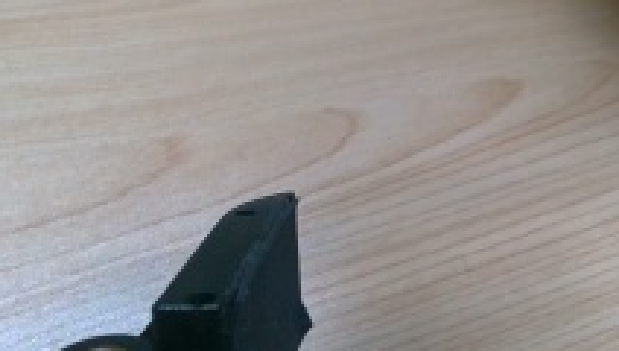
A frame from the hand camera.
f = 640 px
What is the distance between the point at 305,83 and the point at 124,13, measured point to point (millimetres)? Digits only.

50

Of the point at 214,331 and the point at 305,83, which lies nearer to the camera?

point at 214,331

Depth estimate for the point at 553,42, please. I need it in millimetres. Digits only.

187

please estimate depth for the point at 553,33
I need it in millimetres. Digits only.

189

I want to know how far the point at 124,13 is from the camera. I need it in millimetres. Digits only.

173

